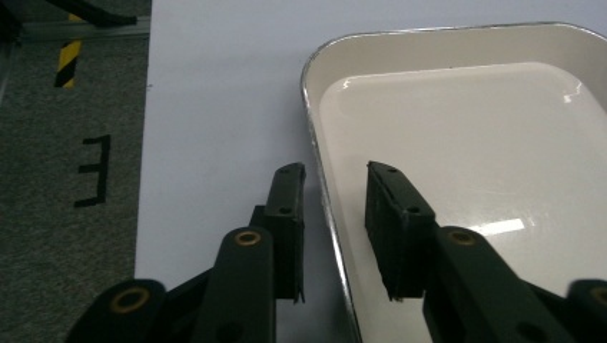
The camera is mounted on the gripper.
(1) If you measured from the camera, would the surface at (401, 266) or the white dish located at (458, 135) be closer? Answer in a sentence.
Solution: That's the surface at (401, 266).
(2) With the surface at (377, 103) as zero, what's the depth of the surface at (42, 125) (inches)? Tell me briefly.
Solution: By about 27.6 inches.
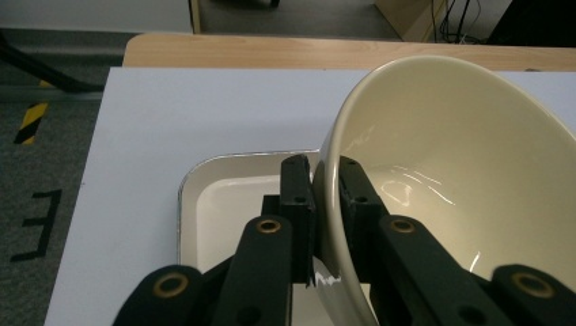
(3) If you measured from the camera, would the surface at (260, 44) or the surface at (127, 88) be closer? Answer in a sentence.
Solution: That's the surface at (127, 88).
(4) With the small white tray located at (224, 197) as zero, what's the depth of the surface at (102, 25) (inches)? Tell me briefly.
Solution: By about 37.7 inches.
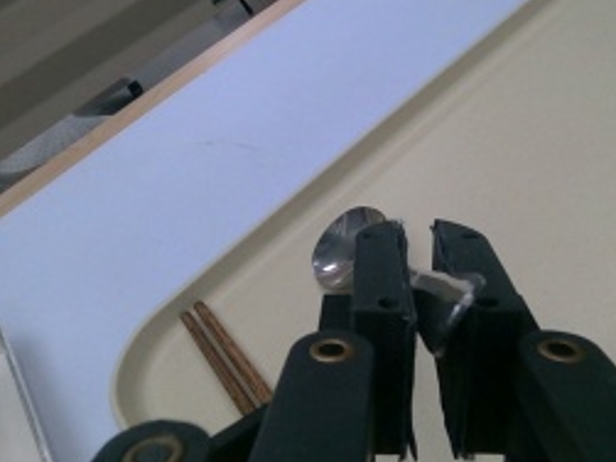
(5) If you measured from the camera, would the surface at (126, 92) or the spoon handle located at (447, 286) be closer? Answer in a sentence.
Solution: That's the spoon handle located at (447, 286).
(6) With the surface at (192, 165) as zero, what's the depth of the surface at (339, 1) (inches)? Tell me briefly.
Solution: By about 3.5 inches.
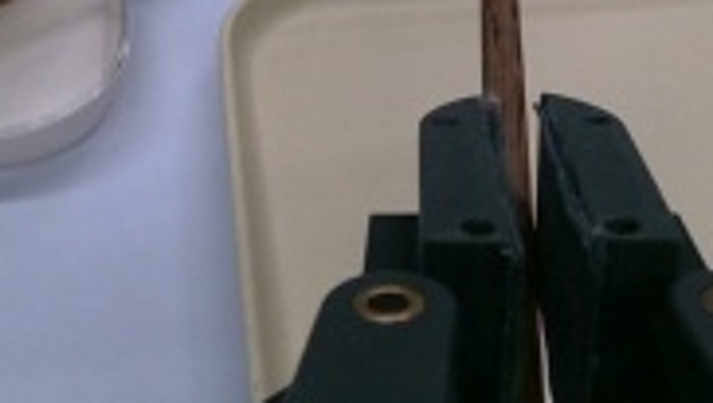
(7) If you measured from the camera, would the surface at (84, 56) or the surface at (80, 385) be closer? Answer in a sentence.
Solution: That's the surface at (80, 385).
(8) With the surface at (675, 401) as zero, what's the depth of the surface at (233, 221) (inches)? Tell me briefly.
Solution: By about 5.4 inches.
